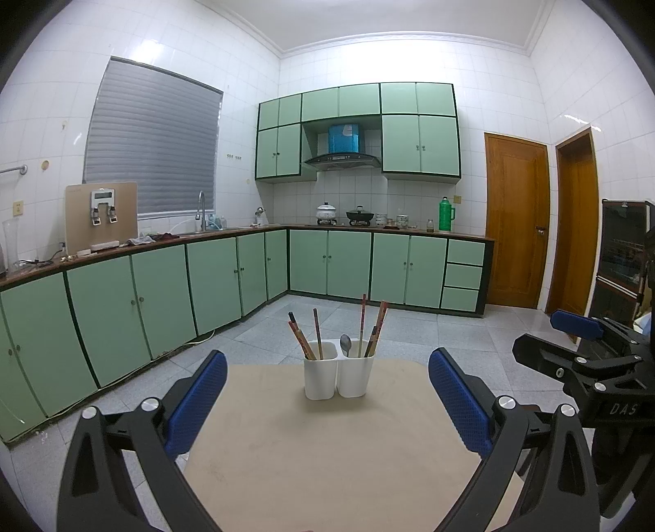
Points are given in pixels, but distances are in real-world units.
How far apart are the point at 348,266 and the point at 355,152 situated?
3.874ft

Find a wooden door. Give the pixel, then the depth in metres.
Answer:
(516, 221), 2.220 metres

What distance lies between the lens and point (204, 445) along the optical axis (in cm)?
35.9

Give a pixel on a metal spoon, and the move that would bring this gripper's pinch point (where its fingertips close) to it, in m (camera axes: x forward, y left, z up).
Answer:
[345, 344], offset (0.415, -0.040, -0.111)

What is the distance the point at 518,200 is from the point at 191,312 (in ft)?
11.09

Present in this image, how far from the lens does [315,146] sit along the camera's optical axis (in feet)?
9.21

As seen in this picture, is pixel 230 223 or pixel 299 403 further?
pixel 230 223

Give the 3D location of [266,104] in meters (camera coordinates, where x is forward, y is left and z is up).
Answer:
(2.546, 0.774, 2.199)

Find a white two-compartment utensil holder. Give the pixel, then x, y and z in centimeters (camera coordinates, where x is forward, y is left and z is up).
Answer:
(338, 376), at (51.8, -2.4, -21.2)

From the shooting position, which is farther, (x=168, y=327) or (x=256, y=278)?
(x=256, y=278)

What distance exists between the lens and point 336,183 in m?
2.92

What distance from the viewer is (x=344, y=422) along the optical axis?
454 mm

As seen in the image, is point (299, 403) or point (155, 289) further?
point (155, 289)

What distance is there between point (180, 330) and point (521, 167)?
12.063 ft

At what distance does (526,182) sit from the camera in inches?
80.81

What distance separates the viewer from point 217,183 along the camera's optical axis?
7.534 ft

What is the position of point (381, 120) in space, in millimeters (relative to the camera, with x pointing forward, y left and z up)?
(2273, -577, 1698)

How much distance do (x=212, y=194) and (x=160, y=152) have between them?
2.489 ft

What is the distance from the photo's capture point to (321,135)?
2.81 metres

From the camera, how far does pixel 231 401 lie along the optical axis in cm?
49.4

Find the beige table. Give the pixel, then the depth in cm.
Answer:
(327, 458), 36.4 cm
